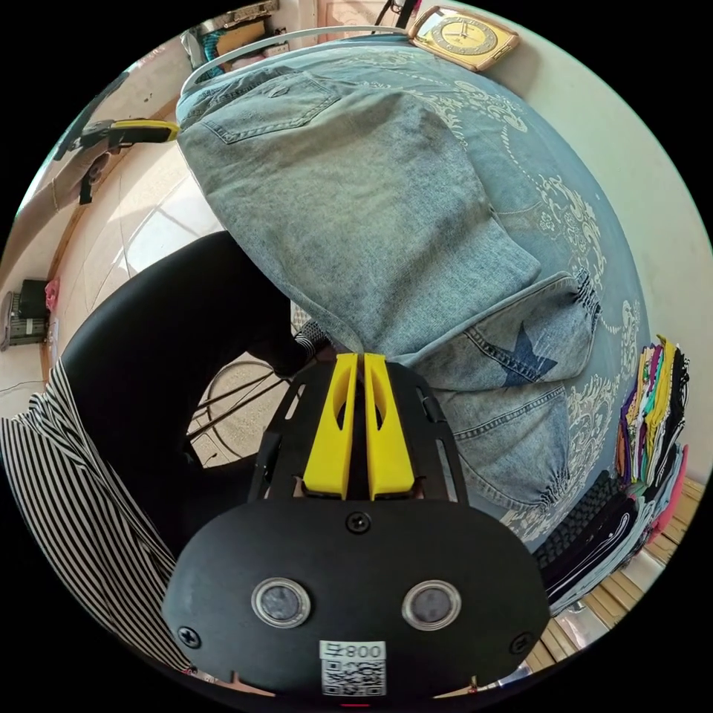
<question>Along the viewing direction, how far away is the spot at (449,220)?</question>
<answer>Maybe 8.1 in.</answer>
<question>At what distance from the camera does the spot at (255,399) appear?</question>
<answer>30.8 in from the camera.</answer>
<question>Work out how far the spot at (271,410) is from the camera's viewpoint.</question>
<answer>It's 30.8 in away.</answer>
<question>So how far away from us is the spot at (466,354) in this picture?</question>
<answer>I'd say 8.6 in.</answer>
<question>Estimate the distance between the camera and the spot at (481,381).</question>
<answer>It's about 9.0 in away.</answer>
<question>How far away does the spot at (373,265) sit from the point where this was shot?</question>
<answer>I'd say 7.9 in.</answer>
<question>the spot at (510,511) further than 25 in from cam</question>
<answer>no</answer>
